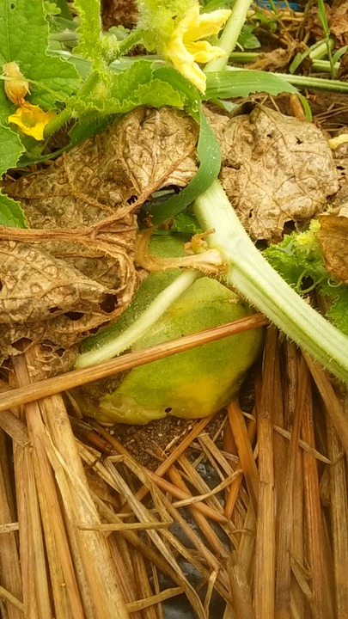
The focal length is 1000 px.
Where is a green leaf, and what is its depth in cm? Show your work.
Location: (128, 92)
Endpoints: (71, 100), (184, 94)
Size in the image = sqrt((184 - 71)^2 + (100 - 94)^2) = 113 px
Real size: about 7.0 cm
Distance from the camera = focal length * real size / size in the image = 1000 * 7.0 / 113 = 61.9 cm
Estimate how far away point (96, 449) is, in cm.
68.8
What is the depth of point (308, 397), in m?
0.687
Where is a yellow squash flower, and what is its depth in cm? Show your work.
Location: (193, 45)
Endpoints: (185, 76), (205, 13)
Size in the image = sqrt((205 - 185)^2 + (76 - 13)^2) = 66 px
Real size: about 4.1 cm
Distance from the camera = focal length * real size / size in the image = 1000 * 4.1 / 66 = 62.1 cm
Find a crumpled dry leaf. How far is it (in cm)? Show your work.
Location: (274, 169)
Endpoints: (241, 116), (303, 219)
Size in the image = sqrt((303 - 241)^2 + (219 - 116)^2) = 120 px
Real size: about 8.4 cm
Distance from the camera = focal length * real size / size in the image = 1000 * 8.4 / 120 = 70.0 cm
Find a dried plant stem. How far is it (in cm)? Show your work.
Location: (289, 506)
Endpoints: (278, 617), (302, 359)
Size in the image = sqrt((302 - 278)^2 + (617 - 359)^2) = 259 px
Real size: about 16.6 cm
Distance from the camera = focal length * real size / size in the image = 1000 * 16.6 / 259 = 64.1 cm
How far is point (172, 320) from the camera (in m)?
0.681
